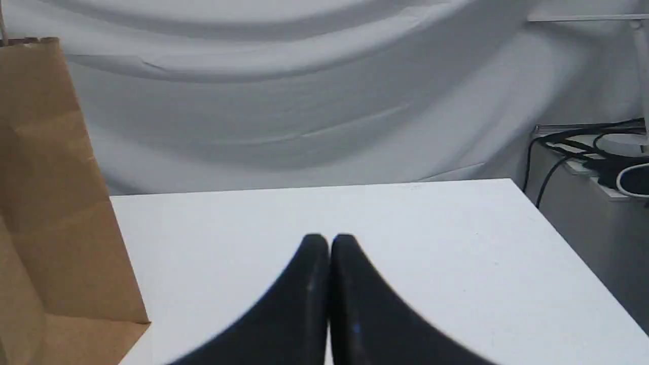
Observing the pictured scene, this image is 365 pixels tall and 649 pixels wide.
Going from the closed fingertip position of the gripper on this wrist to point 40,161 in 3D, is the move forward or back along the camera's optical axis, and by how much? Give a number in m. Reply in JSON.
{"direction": "forward", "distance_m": 0.211}

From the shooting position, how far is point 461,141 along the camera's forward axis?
130.2 centimetres

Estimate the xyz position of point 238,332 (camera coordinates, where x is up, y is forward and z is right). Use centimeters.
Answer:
(-2.7, 7.0, -1.4)

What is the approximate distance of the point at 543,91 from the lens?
128.5 cm

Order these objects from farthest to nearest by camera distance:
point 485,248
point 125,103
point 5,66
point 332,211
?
point 125,103 → point 332,211 → point 485,248 → point 5,66

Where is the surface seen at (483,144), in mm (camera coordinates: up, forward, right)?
(33, 1313, 439)

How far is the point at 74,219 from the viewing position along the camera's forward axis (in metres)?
0.360

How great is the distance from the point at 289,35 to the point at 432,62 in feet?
1.227

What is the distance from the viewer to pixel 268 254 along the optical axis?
0.550 m

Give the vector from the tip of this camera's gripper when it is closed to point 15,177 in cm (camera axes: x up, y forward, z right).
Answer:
(1.5, 20.5, -22.0)

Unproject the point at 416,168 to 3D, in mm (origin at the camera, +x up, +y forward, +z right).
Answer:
(-33, 1320, 248)

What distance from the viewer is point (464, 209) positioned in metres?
0.632

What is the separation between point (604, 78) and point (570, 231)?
44.3 centimetres

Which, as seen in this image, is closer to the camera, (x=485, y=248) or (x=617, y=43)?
(x=485, y=248)

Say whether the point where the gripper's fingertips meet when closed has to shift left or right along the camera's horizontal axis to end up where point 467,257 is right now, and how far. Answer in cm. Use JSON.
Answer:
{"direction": "right", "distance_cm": 15.7}

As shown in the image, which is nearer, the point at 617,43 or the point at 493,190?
the point at 493,190

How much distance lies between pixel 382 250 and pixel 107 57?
0.864 meters

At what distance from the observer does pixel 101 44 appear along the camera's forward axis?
3.521 ft

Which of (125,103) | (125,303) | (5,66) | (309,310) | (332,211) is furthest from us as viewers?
(125,103)

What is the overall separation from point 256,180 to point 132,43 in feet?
1.545

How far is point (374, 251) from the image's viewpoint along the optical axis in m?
0.545

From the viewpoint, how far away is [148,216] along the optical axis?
2.148 feet

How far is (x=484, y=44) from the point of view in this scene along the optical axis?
1202 millimetres

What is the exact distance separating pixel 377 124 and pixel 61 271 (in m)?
0.970

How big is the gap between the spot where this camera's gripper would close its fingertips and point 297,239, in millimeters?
464

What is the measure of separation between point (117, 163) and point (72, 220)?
0.932m

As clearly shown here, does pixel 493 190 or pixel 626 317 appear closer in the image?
pixel 626 317
